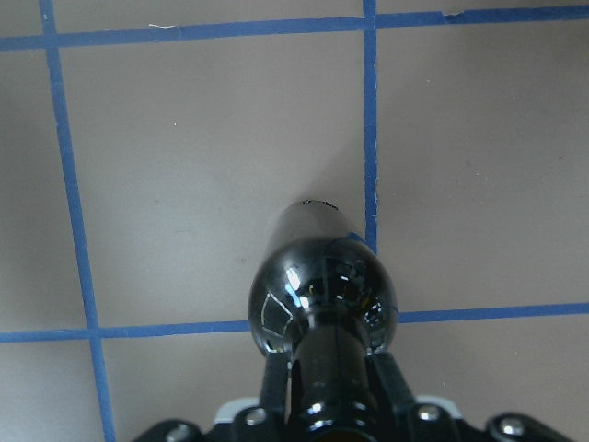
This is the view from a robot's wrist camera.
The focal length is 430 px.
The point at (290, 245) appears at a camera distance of 208 mm.
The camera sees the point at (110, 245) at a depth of 356 mm.
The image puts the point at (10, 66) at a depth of 327 mm.
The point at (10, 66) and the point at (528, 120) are 405 mm apart.
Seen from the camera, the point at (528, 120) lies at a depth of 336 mm.
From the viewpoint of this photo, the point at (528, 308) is 369 mm away.
